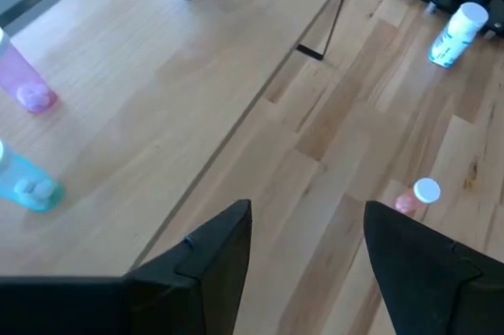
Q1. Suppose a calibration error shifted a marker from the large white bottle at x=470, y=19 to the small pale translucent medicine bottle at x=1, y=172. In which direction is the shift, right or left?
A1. left

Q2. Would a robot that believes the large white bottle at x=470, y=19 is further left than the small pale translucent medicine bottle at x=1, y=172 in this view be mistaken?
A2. yes

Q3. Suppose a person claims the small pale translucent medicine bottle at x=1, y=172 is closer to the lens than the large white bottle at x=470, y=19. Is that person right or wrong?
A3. right

